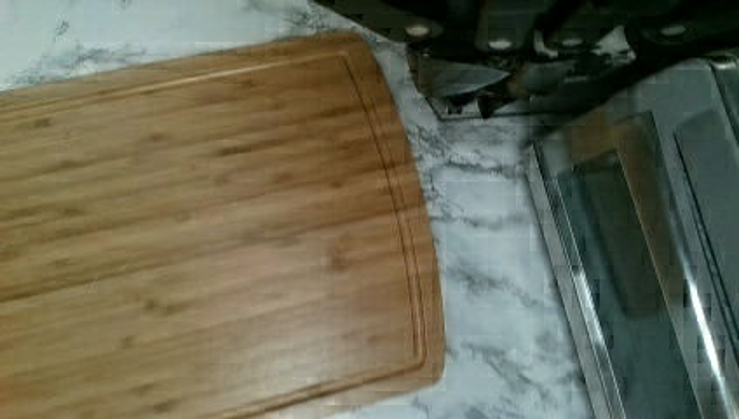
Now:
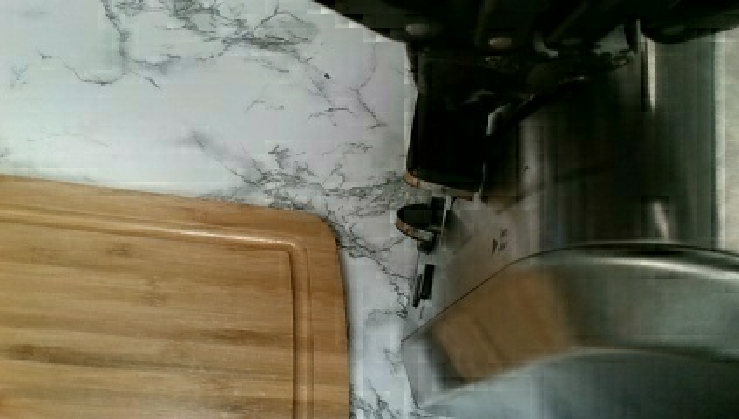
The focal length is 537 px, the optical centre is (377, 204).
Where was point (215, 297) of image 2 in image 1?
[310, 95]
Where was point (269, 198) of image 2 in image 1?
[313, 29]
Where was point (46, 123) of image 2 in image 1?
[156, 23]
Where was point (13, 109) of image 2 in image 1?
[131, 20]
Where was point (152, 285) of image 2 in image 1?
[273, 98]
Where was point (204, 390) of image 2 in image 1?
[325, 143]
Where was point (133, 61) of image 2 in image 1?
out of view
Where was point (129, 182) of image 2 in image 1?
[226, 45]
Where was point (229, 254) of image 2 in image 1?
[307, 68]
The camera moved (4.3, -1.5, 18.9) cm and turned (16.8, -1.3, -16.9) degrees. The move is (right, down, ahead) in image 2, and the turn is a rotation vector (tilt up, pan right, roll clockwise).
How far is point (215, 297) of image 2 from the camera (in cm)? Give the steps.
Match in image 1: (310, 95)
Lens distortion: small
With the camera's turn undone = (310, 95) rotated by (-16.8, 1.3, 16.9) degrees = (334, 239)
Parallax in x = 334 - 215 = 119 px
Pixels from centre = 334 - 377 = -43 px
Depth = (focal length · move right - pixels from centre · move ahead) / parallax = (537 · 4.3 - (-43) · 18.9) / 119 = (2309.1 - (-812.7)) / 119 = 3121.8 / 119 = 26.2 cm
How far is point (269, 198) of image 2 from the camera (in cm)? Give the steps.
Match in image 1: (313, 29)
Lens distortion: small
With the camera's turn undone = (313, 29) rotated by (-16.8, 1.3, 16.9) degrees = (357, 182)
Parallax in x = 357 - 269 = 88 px
Pixels from centre = 357 - 377 = -20 px
Depth = (focal length · move right - pixels from centre · move ahead) / parallax = (537 · 4.3 - (-20) · 18.9) / 88 = (2309.1 - (-378)) / 88 = 2687.1 / 88 = 30.5 cm
